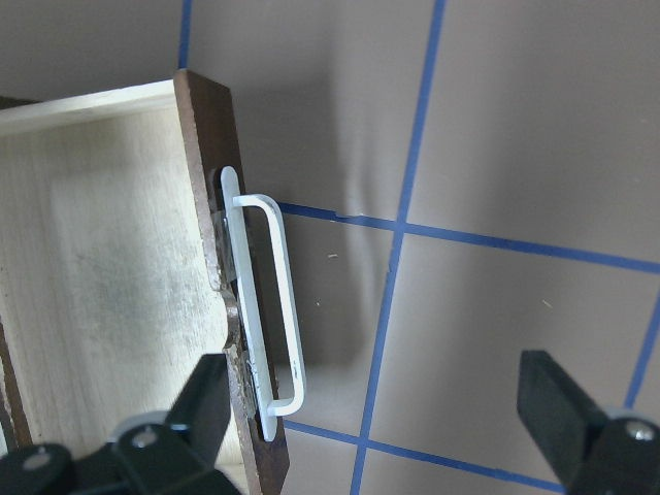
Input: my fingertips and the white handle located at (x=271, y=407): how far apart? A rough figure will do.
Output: 0.22 m
